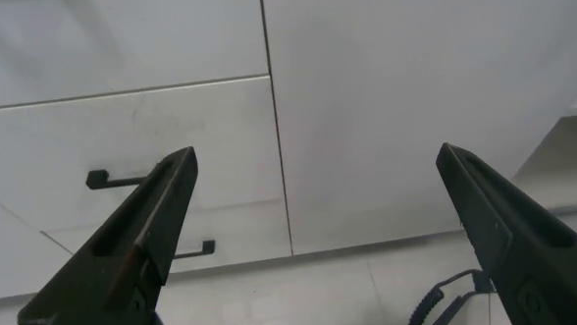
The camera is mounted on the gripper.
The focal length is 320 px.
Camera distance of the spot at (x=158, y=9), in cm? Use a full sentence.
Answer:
The spot at (x=158, y=9) is at a depth of 27.1 centimetres.
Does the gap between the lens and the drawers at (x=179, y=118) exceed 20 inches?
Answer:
No.
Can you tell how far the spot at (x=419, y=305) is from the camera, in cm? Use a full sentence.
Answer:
The depth of the spot at (x=419, y=305) is 67.5 centimetres.
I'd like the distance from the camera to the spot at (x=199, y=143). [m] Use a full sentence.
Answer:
In camera coordinates, the spot at (x=199, y=143) has a depth of 0.391 metres.
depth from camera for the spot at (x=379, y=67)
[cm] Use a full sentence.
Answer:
The camera sees the spot at (x=379, y=67) at a depth of 33.7 centimetres.
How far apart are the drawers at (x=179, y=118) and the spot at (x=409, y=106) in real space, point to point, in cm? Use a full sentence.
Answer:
From the drawers at (x=179, y=118) to the spot at (x=409, y=106) it is 26.7 centimetres.
